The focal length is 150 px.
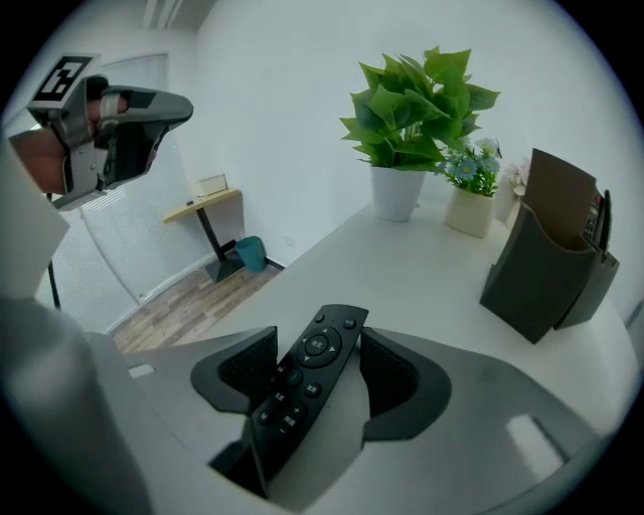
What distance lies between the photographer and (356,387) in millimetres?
78

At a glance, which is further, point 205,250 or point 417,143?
point 205,250

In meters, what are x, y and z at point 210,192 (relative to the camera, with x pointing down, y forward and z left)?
(-0.553, 1.092, 0.969)

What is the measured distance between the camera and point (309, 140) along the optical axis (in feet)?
1.830

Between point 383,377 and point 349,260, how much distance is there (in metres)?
0.132

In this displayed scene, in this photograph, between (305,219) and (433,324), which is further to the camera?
(305,219)

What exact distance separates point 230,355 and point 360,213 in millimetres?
316

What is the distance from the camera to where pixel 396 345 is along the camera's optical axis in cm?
7.4

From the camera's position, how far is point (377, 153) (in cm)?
21.6

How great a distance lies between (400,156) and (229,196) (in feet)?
4.131

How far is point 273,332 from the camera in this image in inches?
3.85

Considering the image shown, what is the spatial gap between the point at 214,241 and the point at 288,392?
1564 mm

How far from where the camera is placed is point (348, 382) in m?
0.081

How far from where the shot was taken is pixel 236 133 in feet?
2.488

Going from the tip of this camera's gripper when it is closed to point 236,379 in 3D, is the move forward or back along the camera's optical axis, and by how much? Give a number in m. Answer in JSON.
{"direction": "back", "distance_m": 0.047}

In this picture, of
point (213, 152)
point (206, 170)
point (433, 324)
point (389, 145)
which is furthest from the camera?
point (206, 170)

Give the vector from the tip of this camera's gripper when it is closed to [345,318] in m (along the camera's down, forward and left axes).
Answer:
(-0.006, 0.003, -0.025)

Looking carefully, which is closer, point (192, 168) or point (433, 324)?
point (433, 324)

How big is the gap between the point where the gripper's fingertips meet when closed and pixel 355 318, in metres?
0.033

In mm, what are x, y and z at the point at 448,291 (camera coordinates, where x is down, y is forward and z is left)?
(37, 130, -132)

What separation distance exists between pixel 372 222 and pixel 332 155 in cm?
44.1

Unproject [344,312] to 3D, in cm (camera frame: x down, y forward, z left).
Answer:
(4.3, 11.2, -1.7)

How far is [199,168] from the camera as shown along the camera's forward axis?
115.1 centimetres

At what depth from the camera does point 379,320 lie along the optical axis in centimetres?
11.6

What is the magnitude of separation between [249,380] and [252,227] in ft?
4.445

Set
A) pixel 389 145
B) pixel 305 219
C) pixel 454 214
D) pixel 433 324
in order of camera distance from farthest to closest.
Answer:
pixel 305 219, pixel 454 214, pixel 389 145, pixel 433 324

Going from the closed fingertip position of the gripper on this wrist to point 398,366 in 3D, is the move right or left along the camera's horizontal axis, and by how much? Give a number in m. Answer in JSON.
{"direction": "right", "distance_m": 0.046}
